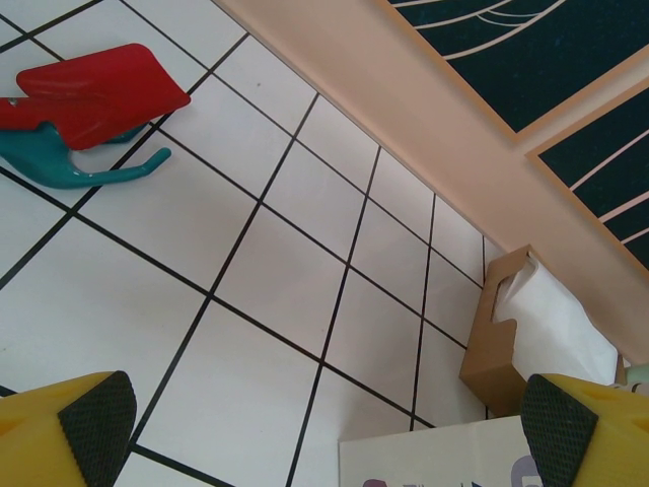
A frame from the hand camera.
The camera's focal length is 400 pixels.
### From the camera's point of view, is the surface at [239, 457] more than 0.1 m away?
Yep

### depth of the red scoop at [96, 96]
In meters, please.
The camera is 0.265 m from the red scoop at [96, 96].

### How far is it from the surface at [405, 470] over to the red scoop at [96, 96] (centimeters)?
Best guess: 30.5 cm.

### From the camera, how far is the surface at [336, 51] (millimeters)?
470 mm from the camera.

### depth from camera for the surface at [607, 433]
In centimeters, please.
6.8 cm, roughly.

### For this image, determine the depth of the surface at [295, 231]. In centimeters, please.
Depth: 35.1 cm.

